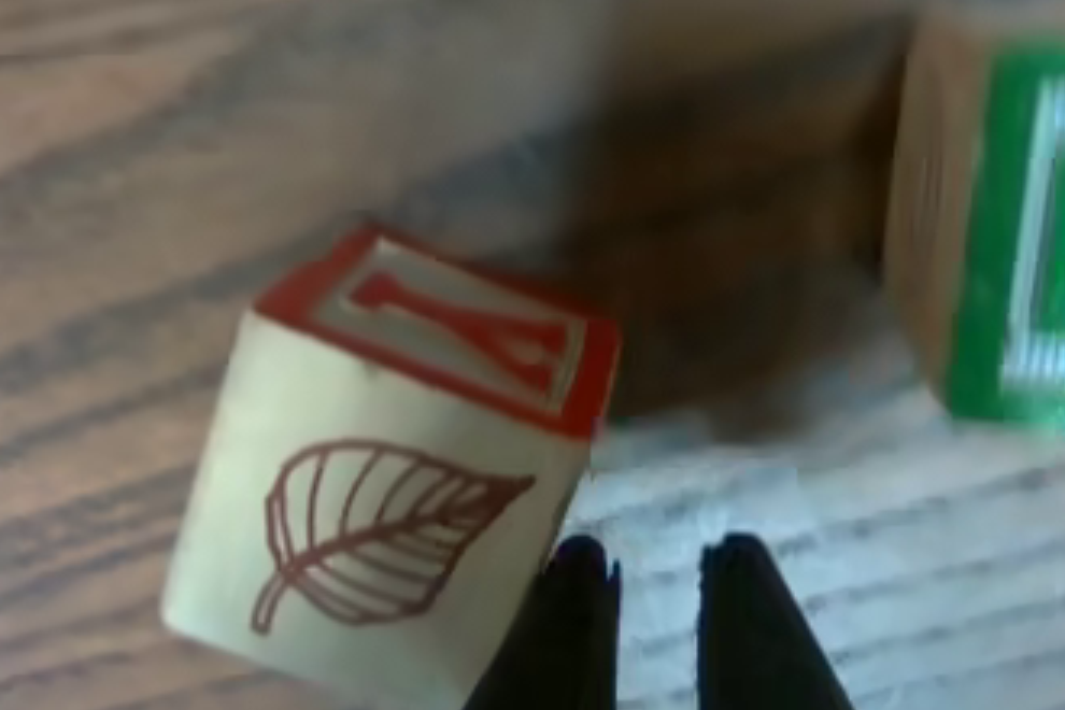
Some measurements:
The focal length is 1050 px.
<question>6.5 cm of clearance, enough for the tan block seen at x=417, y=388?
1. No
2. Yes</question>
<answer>2</answer>
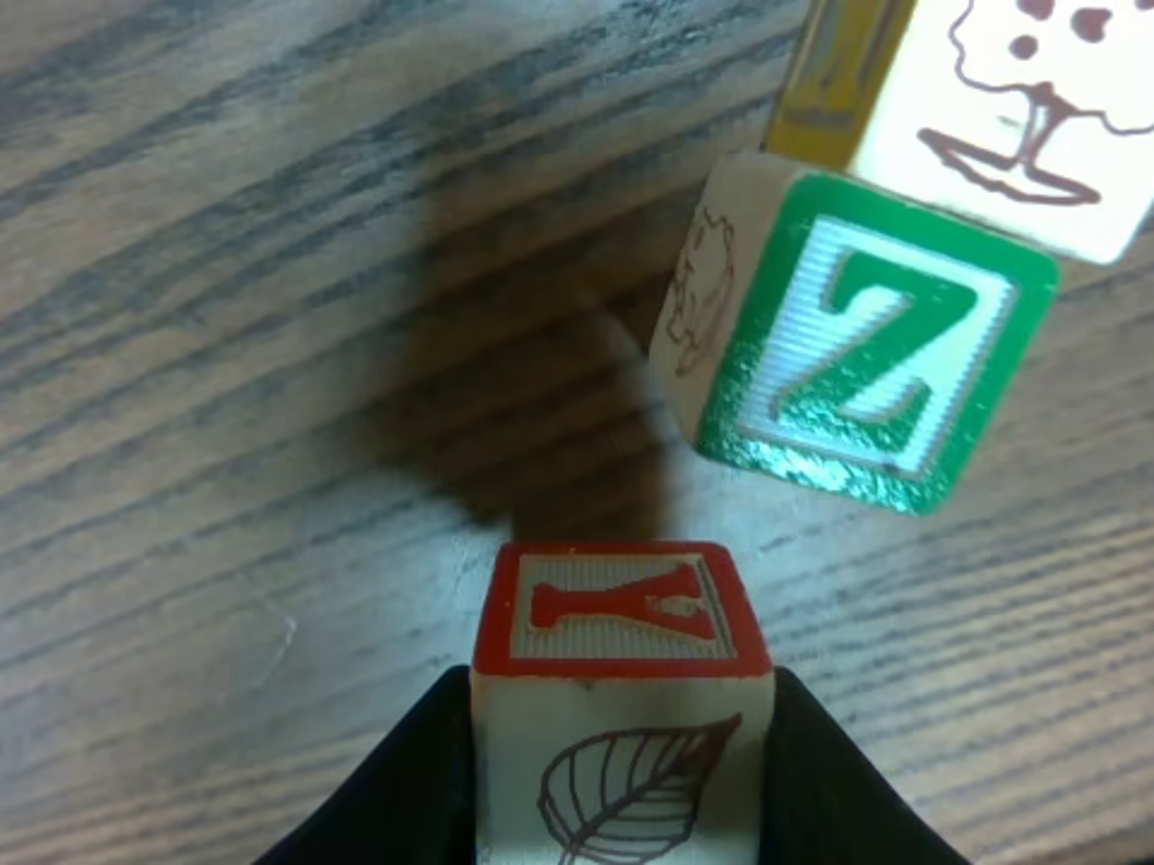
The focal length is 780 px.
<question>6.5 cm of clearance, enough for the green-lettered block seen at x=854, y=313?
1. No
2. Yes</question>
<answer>2</answer>
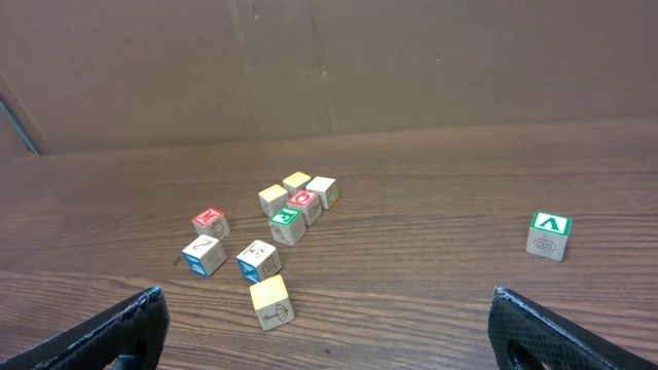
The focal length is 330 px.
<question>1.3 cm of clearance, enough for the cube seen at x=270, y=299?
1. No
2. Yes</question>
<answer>1</answer>
